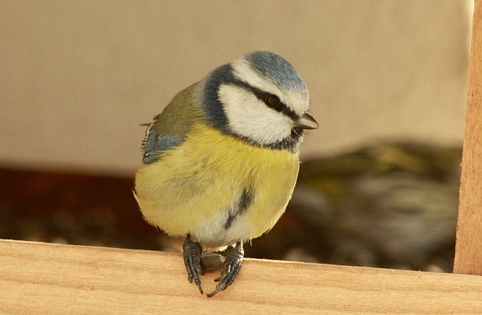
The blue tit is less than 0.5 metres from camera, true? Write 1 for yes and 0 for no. 1
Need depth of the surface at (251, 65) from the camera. 0.301 metres
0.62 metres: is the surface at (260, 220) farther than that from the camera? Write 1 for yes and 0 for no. 0
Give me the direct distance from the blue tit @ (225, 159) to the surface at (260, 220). 0.026 metres
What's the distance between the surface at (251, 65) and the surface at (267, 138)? 0.024 metres
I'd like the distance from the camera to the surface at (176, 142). 0.306 metres
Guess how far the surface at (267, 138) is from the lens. 0.301 metres
